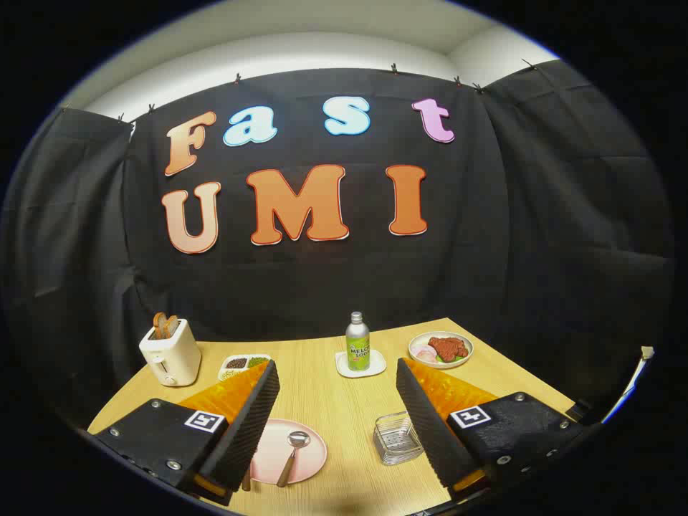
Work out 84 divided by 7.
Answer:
It is 12.
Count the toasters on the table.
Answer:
There is one toaster.
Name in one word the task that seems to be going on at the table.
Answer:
Tidying
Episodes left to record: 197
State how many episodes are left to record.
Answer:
There are 197 episodes left to record.
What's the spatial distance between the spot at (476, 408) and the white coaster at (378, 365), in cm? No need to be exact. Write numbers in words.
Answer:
Fifty-eight centimetres
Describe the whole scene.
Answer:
A two-fingered gripper reaches over a light wooden table holding dishes, a toaster, a green and silver bottle and a clear container. Behind the table hangs a black curtain decorated with large colorful letters. The view is through a round fisheye lens with dark corners.
